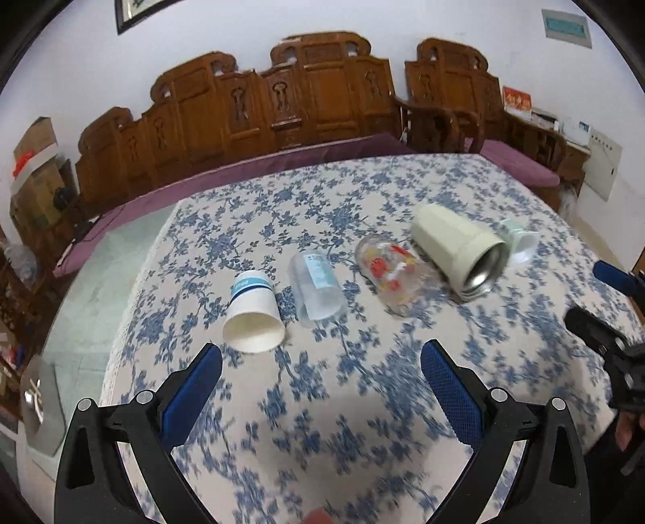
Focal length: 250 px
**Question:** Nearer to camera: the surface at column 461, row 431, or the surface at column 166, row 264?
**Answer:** surface at column 461, row 431

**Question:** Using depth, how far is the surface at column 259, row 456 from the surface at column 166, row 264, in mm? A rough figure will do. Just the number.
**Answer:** 399

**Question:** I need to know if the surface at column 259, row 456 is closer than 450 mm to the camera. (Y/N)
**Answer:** Y

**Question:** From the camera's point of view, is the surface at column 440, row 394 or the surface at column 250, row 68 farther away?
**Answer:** surface at column 250, row 68

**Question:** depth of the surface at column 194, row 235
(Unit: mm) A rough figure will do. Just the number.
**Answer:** 485

